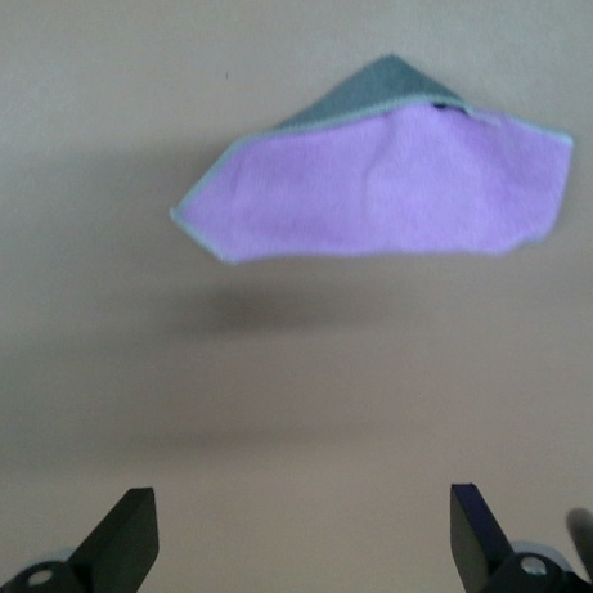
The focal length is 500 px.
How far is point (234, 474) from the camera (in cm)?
44.2
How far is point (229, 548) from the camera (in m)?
0.473
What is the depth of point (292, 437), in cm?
42.7
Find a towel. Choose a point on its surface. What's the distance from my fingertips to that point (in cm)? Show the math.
Where the fingertips would meet: pixel (304, 490), depth ≈ 16.4 cm
Towel: pixel (380, 179), depth ≈ 34.3 cm
Ahead = object depth - fingertip depth = 34.3 - 16.4 = 17.9 cm
Right of the fingertips ≈ 4.0 cm
Down from the fingertips ≈ -14.9 cm
Distance = √(ahead² + right² + down²) = √(17.9² + 4.0² + (-14.9)²) = 23.6 cm
